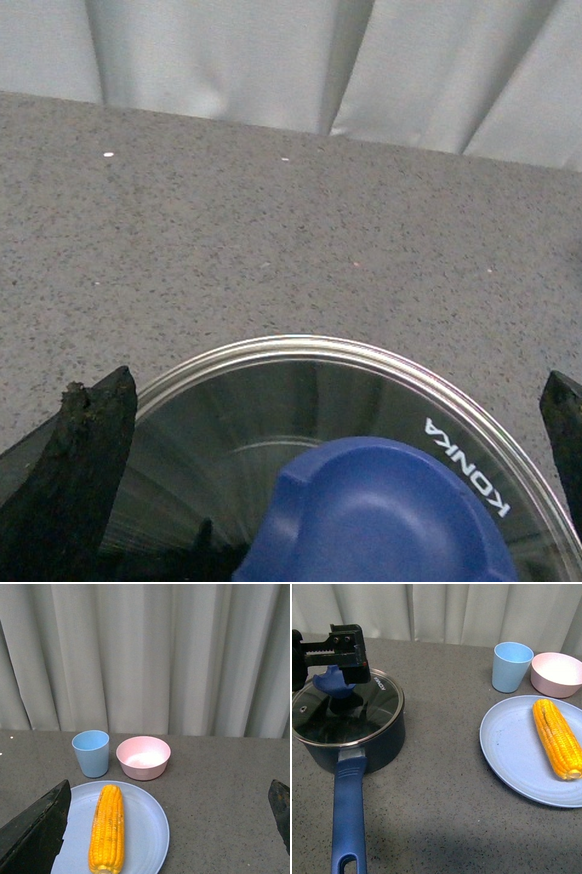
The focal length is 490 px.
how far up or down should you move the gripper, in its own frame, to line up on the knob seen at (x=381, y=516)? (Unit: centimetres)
2.6 centimetres down in the tool frame.

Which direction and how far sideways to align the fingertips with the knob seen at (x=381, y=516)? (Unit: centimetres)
Maybe 1.0 centimetres right.

